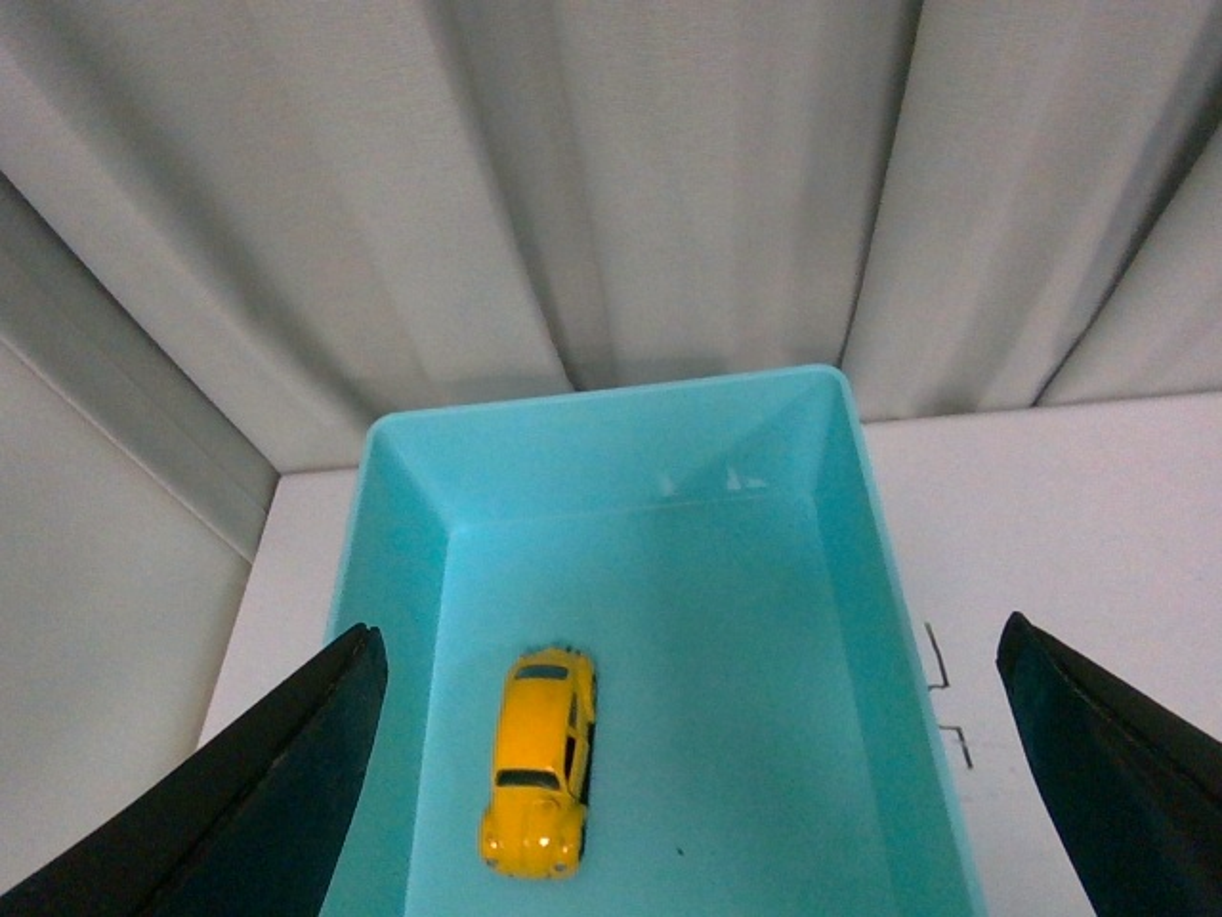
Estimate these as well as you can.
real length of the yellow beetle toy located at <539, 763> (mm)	102
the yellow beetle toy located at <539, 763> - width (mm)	45
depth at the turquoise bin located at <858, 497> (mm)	344
